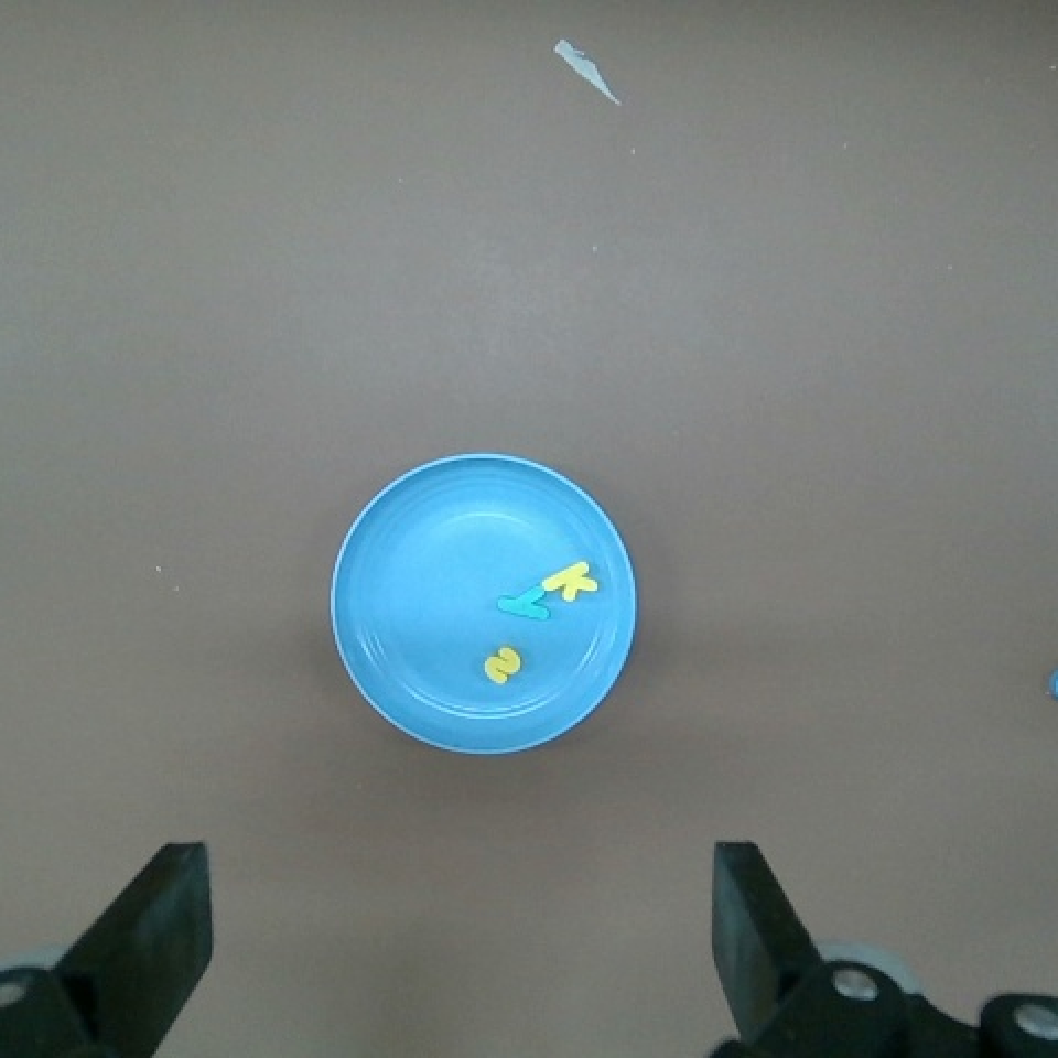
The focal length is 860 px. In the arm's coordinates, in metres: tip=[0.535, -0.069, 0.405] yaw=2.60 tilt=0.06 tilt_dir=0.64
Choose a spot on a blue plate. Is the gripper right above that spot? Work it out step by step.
Blue plate: pixel (450, 552)
Where the gripper would land: (516, 545)
Offset right in the image ≈ -0.043 m
Offset up in the image ≈ -0.004 m
Image right, in the arm's axes = (cos(yaw), sin(yaw)) = (cos(2.60), sin(2.60)) = (-0.857, 0.516)
Image up, in the arm's axes = (-sin(yaw), cos(yaw)) = (-0.516, -0.857)
Move = offset right × image right + offset up × image up = -0.043 × (-0.857, 0.516) + (-0.004) × (-0.516, -0.857) = (0.039, -0.019) m
Goal = tip + move = (0.535, -0.069) + (0.039, -0.019) = (0.574, -0.088) m
Distance to move = √(0.039² + (-0.019)²) = 0.043 m
Lined up (within 0.02 m)? 0.043 ≥ 0.02, so no
